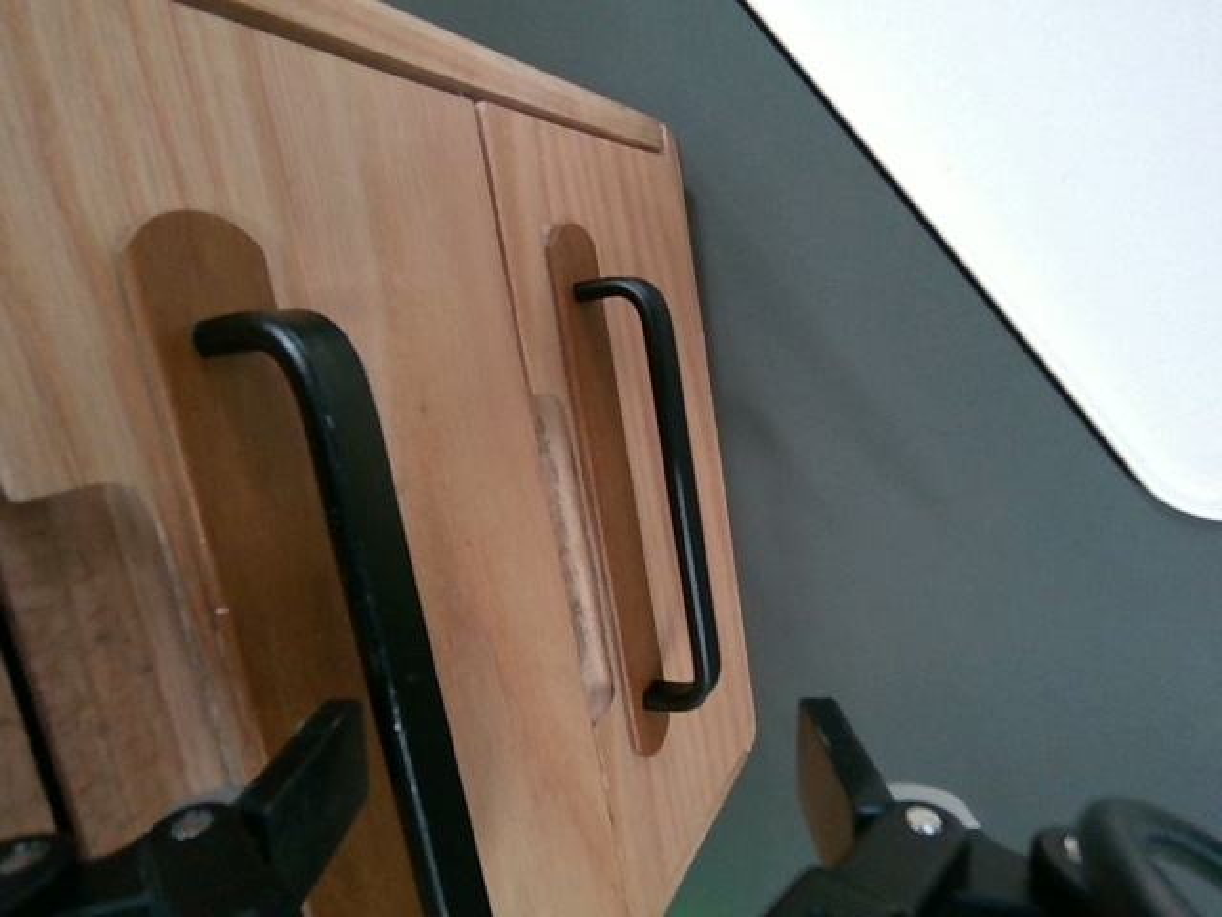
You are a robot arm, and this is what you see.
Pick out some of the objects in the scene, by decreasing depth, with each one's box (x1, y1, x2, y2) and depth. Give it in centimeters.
- white board: [748, 0, 1222, 520], 30.1 cm
- wooden cabinet: [0, 0, 752, 917], 13.6 cm

